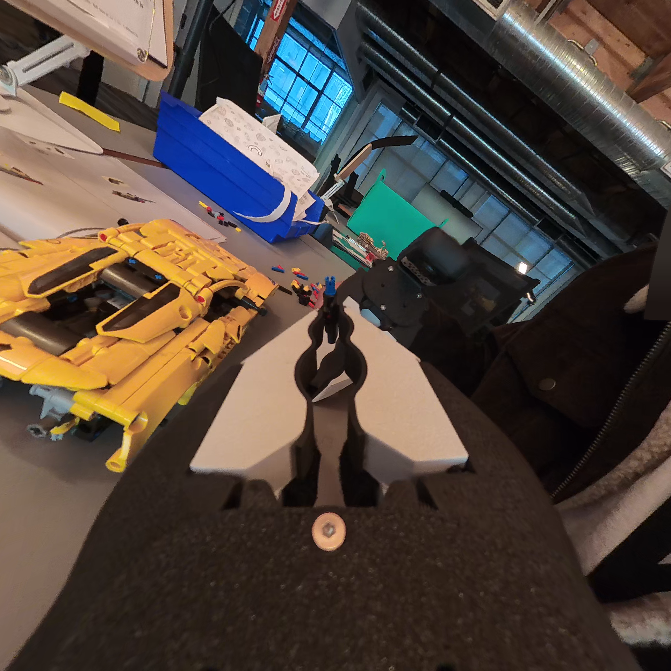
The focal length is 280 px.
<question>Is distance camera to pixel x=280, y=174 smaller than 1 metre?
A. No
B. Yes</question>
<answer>B.</answer>
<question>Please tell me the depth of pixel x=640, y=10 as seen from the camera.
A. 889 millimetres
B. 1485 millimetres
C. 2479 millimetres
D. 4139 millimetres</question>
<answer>C.</answer>
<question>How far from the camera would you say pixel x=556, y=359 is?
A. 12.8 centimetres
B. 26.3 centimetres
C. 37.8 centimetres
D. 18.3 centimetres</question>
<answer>B.</answer>
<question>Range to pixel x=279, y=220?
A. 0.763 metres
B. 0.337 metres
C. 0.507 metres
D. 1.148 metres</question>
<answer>C.</answer>
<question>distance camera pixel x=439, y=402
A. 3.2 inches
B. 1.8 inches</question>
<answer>A.</answer>
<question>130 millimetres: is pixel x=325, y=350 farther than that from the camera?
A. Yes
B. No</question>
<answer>A.</answer>
